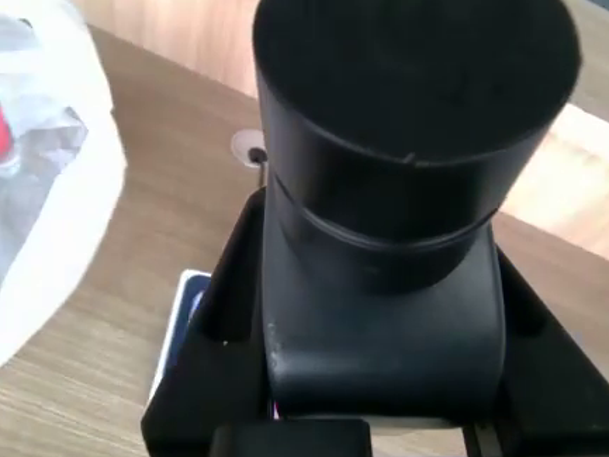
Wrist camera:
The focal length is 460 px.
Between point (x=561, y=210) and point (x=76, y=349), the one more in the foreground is point (x=76, y=349).
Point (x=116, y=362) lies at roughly 38.0 cm from the camera.
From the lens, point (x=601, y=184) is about 51.3 cm away.
